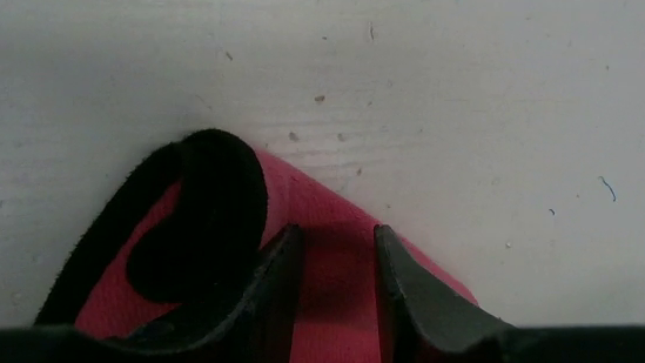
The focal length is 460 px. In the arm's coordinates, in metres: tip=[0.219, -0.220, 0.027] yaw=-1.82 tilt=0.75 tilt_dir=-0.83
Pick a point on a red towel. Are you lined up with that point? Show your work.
Red towel: at (314, 206)
Spot straight below the gripper: (328, 225)
Offset right in the picture ≈ -0.004 m
Offset up in the picture ≈ 0.007 m
Picture right, in the arm's axes = (cos(yaw), sin(yaw)) = (cos(-1.82), sin(-1.82)) = (-0.247, -0.969)
Picture up, in the arm's axes = (-sin(yaw), cos(yaw)) = (0.969, -0.247)
Move = offset right · picture right + offset up · picture up = -0.004 · (-0.247, -0.969) + 0.007 · (0.969, -0.247) = (0.008, 0.002) m
New position = tip + move = (0.219, -0.220) + (0.008, 0.002) = (0.227, -0.218) m
Length of the move = √(0.008² + 0.002²) = 0.008 m
Lined up (within 0.02 m)? 0.008 < 0.02, so yes
